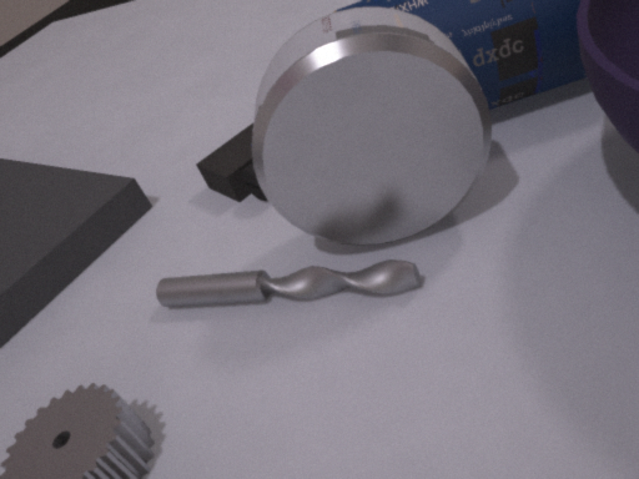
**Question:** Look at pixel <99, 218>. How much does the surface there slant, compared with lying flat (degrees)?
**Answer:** about 89 degrees

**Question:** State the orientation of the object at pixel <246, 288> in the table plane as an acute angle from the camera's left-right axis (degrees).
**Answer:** about 14 degrees

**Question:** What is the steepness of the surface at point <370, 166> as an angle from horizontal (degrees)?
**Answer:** about 90 degrees

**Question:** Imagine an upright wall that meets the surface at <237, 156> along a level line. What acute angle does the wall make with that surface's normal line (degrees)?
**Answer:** about 0 degrees

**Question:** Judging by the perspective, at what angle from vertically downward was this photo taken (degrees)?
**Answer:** about 53 degrees

